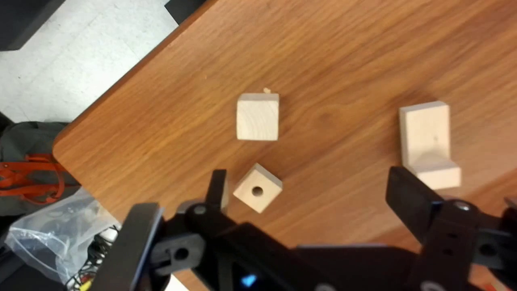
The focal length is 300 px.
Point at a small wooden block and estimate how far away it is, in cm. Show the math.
Location: (259, 187)
Edge pixels: (246, 204), (270, 173)
Size in pixels = √((270 − 246)² + (204 − 173)²) = 39 px
Real size ≈ 3.2 cm
Distance = focal length × real size ÷ size in pixels = 300 × 3.2 ÷ 39 = 24.6 cm
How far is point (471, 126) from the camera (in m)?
0.221
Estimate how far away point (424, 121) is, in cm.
20.7
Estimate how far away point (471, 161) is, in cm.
23.1
